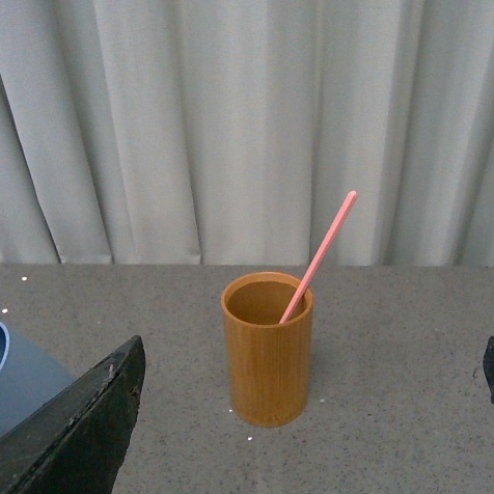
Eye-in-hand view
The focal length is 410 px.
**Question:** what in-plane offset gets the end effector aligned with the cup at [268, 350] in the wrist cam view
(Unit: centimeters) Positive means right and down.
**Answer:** -1.2, 17.4

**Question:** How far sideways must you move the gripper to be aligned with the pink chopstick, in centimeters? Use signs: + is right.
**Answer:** 5.0

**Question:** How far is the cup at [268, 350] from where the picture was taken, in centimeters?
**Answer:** 34.7

